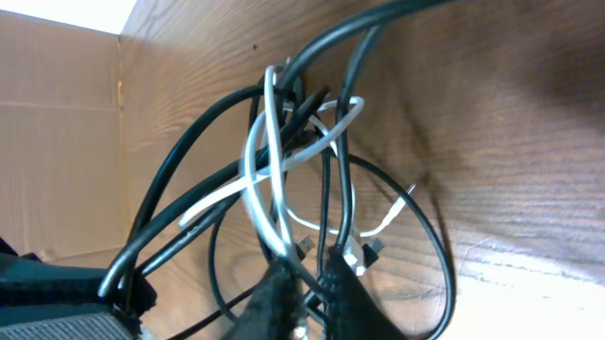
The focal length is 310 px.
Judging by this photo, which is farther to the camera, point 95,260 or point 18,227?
point 95,260

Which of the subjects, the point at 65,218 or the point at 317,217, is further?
the point at 65,218

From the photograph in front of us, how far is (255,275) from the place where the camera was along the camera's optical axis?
361mm

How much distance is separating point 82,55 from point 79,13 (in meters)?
0.103

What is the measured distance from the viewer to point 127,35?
772mm

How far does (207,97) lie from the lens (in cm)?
43.4

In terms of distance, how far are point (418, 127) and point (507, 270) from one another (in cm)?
9.5

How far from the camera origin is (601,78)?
134 mm

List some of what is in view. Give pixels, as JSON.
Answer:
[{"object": "thin white cable", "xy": [250, 162]}]

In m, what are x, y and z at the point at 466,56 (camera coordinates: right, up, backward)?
(0.093, 0.065, -0.175)

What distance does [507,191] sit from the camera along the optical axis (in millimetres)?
163

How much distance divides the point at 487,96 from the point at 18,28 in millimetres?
1007

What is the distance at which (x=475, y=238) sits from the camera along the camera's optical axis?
17.6 cm

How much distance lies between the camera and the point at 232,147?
38.5 centimetres

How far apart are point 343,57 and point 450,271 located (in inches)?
6.69

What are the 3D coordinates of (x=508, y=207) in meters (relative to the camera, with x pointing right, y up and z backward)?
(0.109, -0.020, -0.163)

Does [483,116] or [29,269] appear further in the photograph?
[483,116]

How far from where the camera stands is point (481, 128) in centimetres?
17.1
